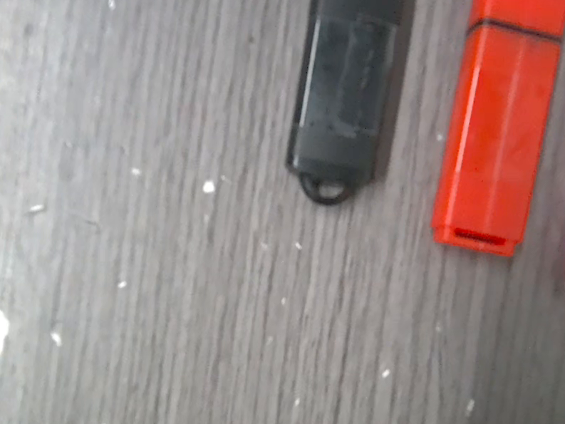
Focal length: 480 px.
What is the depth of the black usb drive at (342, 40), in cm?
8.6
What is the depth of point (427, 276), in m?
0.098
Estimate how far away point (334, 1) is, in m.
0.087
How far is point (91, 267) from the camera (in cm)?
9.3
